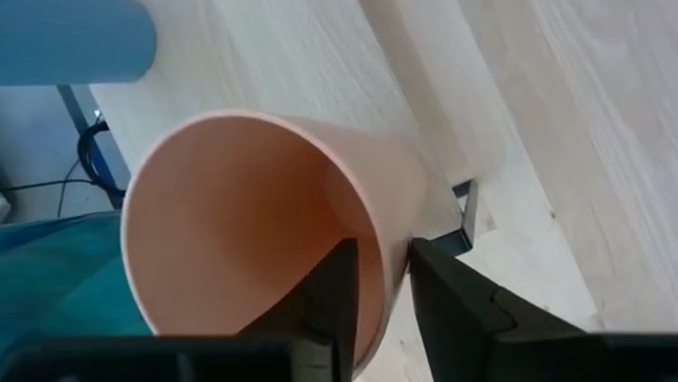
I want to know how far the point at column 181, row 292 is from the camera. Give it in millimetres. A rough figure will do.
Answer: 121 millimeters
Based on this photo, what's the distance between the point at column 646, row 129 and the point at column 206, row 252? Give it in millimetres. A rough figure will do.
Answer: 322 millimeters
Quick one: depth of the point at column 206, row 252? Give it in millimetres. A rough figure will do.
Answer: 134 millimeters
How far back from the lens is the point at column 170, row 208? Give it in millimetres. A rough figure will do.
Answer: 118 millimeters
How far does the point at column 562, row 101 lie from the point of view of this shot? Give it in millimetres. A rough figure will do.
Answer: 298 millimeters
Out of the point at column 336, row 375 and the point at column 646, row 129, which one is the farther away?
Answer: the point at column 646, row 129
